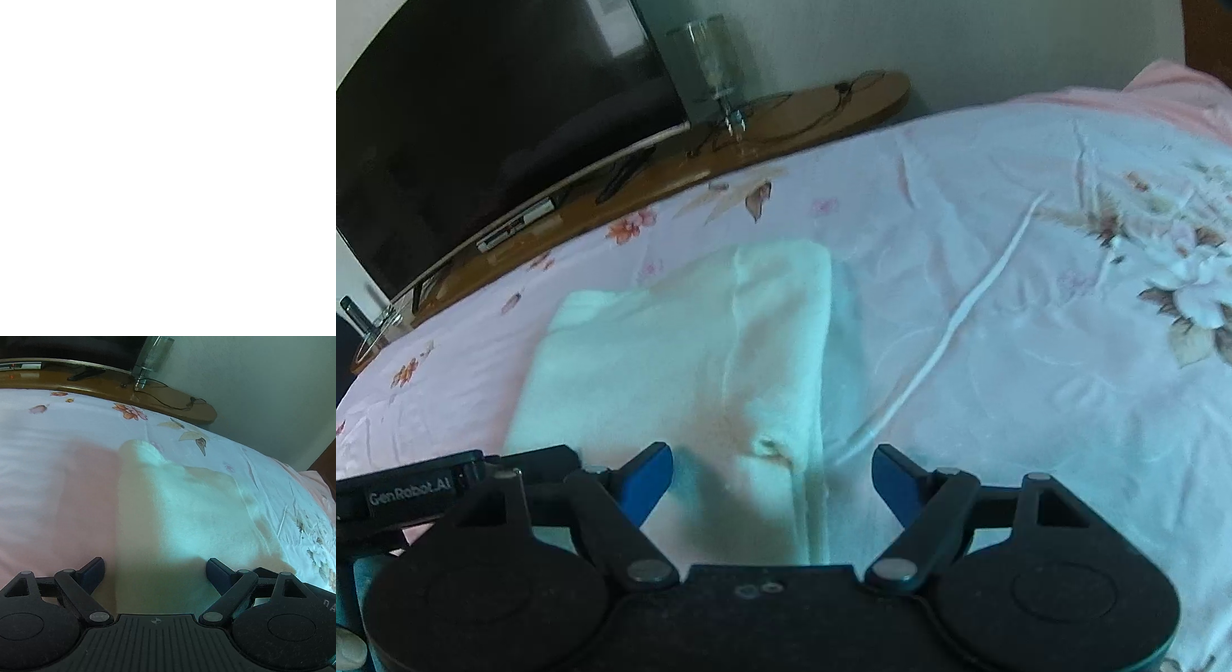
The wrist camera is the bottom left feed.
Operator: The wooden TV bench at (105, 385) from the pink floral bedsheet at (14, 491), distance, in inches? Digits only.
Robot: 25.8
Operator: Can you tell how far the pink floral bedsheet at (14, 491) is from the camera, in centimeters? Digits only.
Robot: 13.8
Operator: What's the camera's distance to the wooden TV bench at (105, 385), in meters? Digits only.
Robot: 0.611
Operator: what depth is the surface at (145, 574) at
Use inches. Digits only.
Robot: 4.8
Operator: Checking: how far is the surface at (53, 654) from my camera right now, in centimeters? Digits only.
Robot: 3.5
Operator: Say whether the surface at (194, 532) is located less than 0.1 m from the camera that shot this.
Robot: Nope.
